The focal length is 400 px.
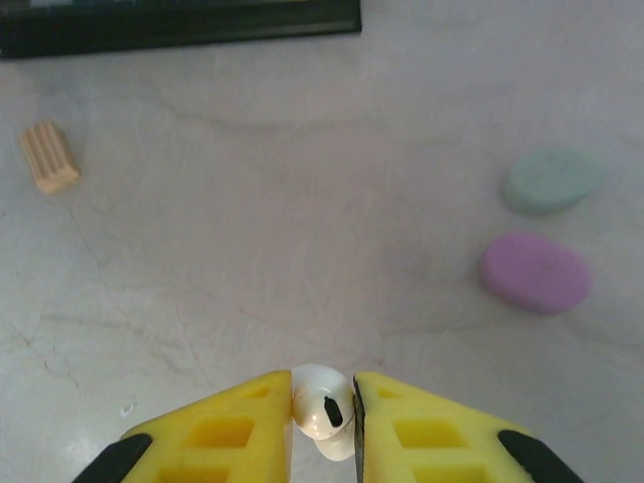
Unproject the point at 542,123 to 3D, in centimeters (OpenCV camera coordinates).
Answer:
(17.4, -9.2, 30.3)

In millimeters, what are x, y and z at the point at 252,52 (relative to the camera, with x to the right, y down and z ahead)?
(-60, -175, 361)

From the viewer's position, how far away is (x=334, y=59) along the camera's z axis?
34.9 cm

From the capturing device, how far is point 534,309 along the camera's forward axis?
236 millimetres

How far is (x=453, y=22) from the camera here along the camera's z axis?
0.355m

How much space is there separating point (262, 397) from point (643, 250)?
0.289 m

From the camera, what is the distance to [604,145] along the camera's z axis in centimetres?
29.0

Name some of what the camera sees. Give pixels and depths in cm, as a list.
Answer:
- purple pebble-like case (533, 273): 23.1 cm
- small wooden block (49, 155): 31.5 cm

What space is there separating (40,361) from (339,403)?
0.261 metres

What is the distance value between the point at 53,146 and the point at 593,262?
409 mm

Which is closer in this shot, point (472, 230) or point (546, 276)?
point (546, 276)

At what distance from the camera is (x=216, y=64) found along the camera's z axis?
35.9cm

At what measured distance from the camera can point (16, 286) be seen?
0.285m

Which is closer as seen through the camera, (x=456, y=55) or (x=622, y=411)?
(x=622, y=411)

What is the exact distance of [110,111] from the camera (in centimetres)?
34.7

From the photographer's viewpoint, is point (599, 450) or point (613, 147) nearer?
point (599, 450)

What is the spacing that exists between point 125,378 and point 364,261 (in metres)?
0.173

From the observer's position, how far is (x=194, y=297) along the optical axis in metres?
0.270
